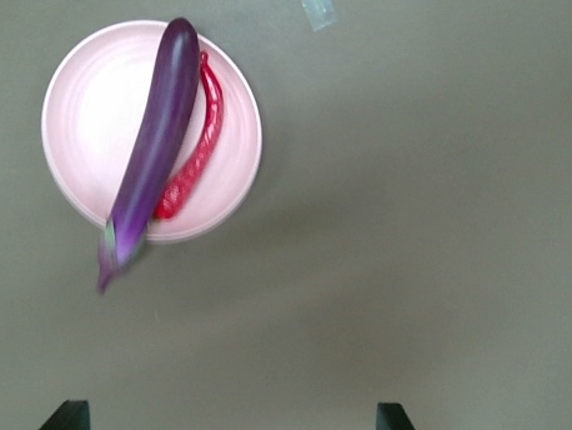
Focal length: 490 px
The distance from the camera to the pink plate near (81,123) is 0.441 m.
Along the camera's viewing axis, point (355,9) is 0.445 m out.
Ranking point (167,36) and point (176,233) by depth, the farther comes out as point (176,233).
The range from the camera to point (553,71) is 0.477 m.
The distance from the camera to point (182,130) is 0.417 m.
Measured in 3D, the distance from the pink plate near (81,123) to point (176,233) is 0.134 m.
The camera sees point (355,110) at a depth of 0.471 m.
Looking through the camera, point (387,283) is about 0.526 m away.
